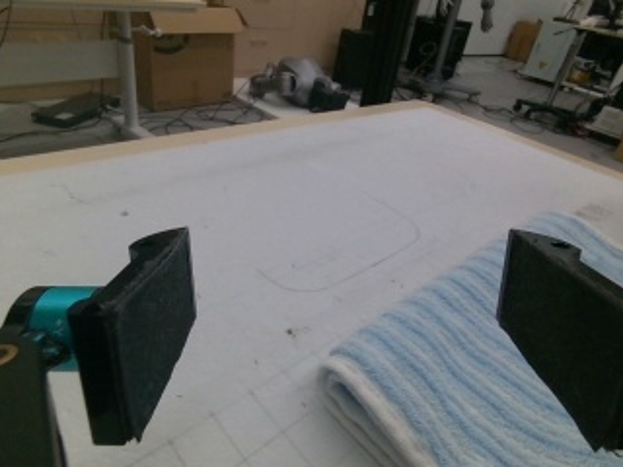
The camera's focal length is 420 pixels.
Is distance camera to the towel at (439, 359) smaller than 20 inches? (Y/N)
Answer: Y
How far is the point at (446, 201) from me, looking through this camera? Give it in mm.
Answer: 392 millimeters
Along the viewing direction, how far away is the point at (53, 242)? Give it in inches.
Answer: 10.3 inches
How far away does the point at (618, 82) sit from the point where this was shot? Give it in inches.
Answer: 131.2 inches
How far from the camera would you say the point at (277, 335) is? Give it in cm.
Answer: 22.4 centimeters
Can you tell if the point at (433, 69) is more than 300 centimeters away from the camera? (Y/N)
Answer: Y
